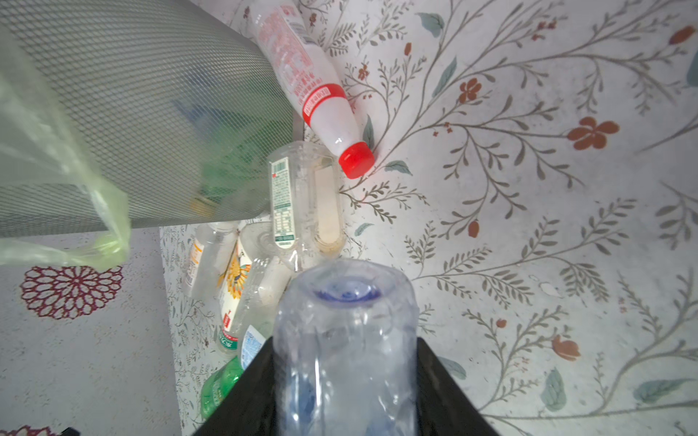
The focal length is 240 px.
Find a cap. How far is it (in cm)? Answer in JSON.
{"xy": [357, 159], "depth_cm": 21.1}
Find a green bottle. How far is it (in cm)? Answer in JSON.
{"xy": [216, 388], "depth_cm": 30.6}
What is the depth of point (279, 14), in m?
0.240
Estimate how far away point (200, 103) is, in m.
0.209
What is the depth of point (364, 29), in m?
0.239
